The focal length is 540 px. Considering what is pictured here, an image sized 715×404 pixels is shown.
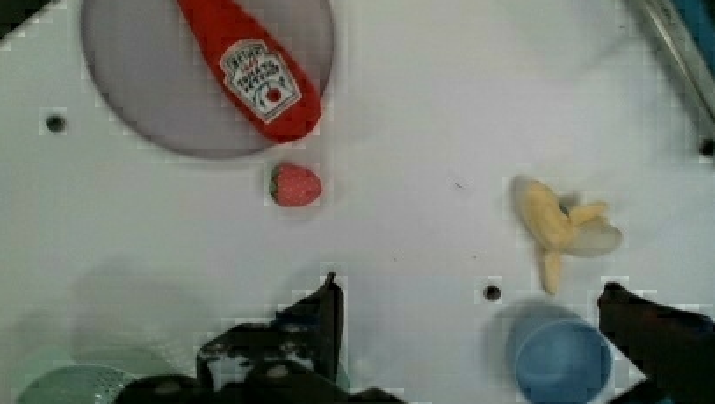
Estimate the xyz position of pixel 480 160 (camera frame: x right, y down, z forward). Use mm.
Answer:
(129, -43, 565)

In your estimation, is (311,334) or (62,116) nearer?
(311,334)

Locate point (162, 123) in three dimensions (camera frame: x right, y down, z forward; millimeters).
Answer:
(-182, -73, 510)

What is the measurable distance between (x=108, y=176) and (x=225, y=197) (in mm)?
113

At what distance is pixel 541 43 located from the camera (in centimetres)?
55.6

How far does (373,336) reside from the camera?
1.796 feet

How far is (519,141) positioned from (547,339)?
20.4 centimetres

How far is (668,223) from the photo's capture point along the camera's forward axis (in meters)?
0.55

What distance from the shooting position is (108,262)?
54.0 cm

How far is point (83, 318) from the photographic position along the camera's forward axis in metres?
0.55

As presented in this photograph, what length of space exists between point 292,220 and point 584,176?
0.998ft

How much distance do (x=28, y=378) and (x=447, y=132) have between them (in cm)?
48.6

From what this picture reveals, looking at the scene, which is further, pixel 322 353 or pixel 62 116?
pixel 62 116

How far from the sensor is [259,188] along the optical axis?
545mm

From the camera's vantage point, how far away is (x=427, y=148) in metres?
0.56

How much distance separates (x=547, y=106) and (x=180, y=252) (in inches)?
15.81

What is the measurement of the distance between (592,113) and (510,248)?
16.5cm

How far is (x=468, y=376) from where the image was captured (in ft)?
1.79

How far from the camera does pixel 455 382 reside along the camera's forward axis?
0.55 m

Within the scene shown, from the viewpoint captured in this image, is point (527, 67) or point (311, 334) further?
point (527, 67)

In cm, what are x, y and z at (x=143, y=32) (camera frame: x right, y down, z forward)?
(-19.8, -15.7, 50.4)
